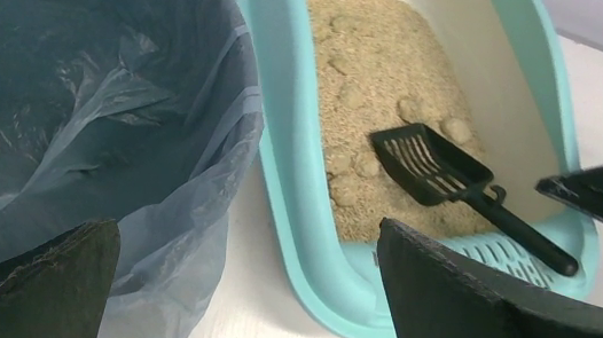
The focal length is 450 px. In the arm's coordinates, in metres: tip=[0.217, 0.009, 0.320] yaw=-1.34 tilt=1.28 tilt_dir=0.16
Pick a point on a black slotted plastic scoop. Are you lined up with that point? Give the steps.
Black slotted plastic scoop: at (423, 162)
Where the gripper would land if it went straight down: (207, 271)
Offset right in the picture: about 0.253 m
Offset up in the picture: about 0.159 m
Picture right, in the arm's axes = (cos(yaw), sin(yaw)) = (cos(-1.34), sin(-1.34)) = (0.229, -0.973)
Picture up, in the arm's axes = (-sin(yaw), cos(yaw)) = (0.973, 0.229)
Move = offset right * picture right + offset up * picture up = 0.253 * (0.229, -0.973) + 0.159 * (0.973, 0.229) = (0.213, -0.210) m
Target = tip + move = (0.217, 0.009) + (0.213, -0.210) = (0.430, -0.201) m
Distance to move = sqrt(0.213^2 + (-0.210)^2) = 0.299 m
Lined up (within 0.02 m)? 0.299 >= 0.02, so no
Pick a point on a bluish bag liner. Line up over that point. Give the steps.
Bluish bag liner: at (67, 72)
Where the gripper would land if it went straight down: (207, 271)
Offset right in the picture: about -0.103 m
Offset up in the picture: about 0.158 m
Picture right, in the arm's axes = (cos(yaw), sin(yaw)) = (cos(-1.34), sin(-1.34)) = (0.229, -0.973)
Picture up, in the arm's axes = (-sin(yaw), cos(yaw)) = (0.973, 0.229)
Move = offset right * picture right + offset up * picture up = -0.103 * (0.229, -0.973) + 0.158 * (0.973, 0.229) = (0.130, 0.136) m
Target = tip + move = (0.217, 0.009) + (0.130, 0.136) = (0.347, 0.145) m
Distance to move = sqrt(0.130^2 + 0.136^2) = 0.188 m
Lined up before moving (within 0.02 m)? 0.188 >= 0.02, so no
